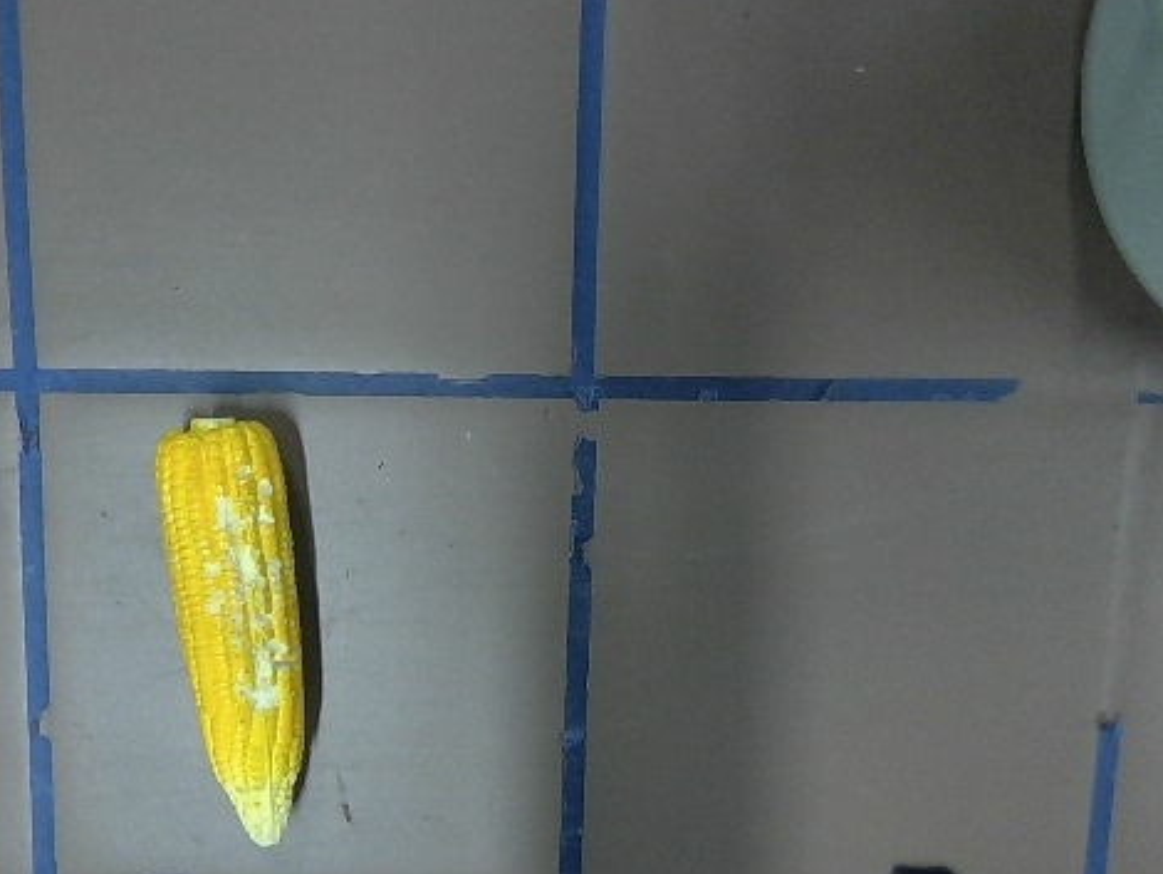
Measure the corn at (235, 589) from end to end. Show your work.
True size: about 18.9 cm
Endpoints: (210, 418), (273, 842)
Apparent size = sqrt((273 - 210)^2 + (842 - 418)^2) = 429 px
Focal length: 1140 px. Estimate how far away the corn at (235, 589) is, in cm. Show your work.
Depth = focal length * true size / apparent size = 1140 * 18.9 / 429 = 50.2 cm
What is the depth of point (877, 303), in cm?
48.2
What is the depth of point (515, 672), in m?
0.510
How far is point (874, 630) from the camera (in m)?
0.505
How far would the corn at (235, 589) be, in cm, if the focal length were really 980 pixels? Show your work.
Depth = focal length * true size / apparent size = 980 * 18.9 / 429 = 43.2 cm
